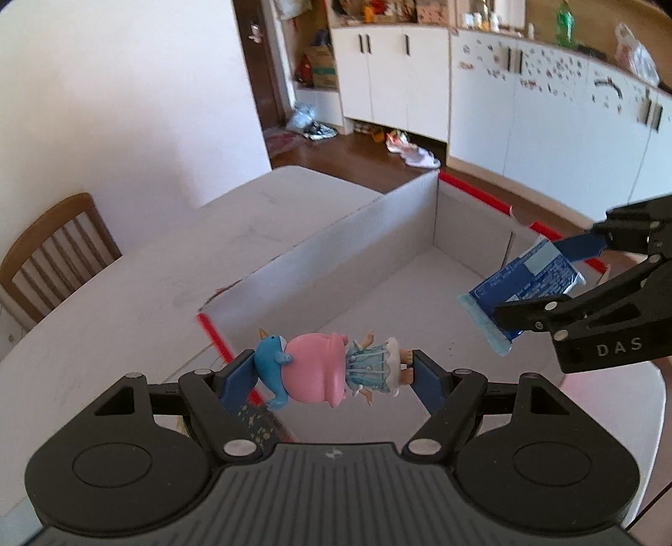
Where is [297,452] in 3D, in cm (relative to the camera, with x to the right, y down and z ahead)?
(-0.9, 3.5, 5.9)

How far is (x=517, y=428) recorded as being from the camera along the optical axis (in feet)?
0.200

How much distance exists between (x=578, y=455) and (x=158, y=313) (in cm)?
37.9

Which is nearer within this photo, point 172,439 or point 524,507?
point 524,507

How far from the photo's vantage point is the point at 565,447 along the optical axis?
4.9 cm

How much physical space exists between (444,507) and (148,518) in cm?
5.3

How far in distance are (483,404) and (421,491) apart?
0.164 ft

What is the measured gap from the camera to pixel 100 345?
0.301m

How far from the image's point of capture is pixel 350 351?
0.437ft

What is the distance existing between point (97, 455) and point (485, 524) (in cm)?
8.0

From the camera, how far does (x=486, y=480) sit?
1.82 inches

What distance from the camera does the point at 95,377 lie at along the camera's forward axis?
0.895 ft

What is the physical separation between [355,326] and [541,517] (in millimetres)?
276

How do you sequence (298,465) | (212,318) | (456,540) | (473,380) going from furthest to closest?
(212,318) > (473,380) > (298,465) > (456,540)

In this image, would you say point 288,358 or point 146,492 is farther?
point 288,358

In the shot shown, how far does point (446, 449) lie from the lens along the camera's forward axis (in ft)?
0.193

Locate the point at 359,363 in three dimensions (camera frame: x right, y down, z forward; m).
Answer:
(0.009, 0.032, 0.129)

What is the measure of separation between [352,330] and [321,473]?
25.4 cm

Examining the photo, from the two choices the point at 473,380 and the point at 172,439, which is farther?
the point at 473,380

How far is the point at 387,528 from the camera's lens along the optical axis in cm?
4.0

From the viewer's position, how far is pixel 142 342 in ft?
0.972

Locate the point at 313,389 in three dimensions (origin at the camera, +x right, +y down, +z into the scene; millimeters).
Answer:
(-10, 42, 121)

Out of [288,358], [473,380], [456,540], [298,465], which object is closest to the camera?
[456,540]
